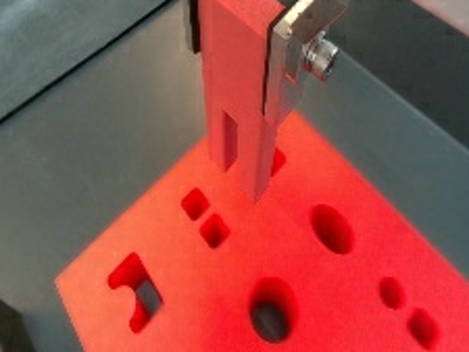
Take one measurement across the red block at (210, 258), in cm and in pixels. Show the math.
Physical size ≈ 28.0 cm
Edges: (78, 258), (442, 258)
Apparent size = 442 - 78 = 364 px
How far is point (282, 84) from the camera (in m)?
0.119
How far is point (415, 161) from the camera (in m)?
0.343
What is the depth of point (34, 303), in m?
0.285
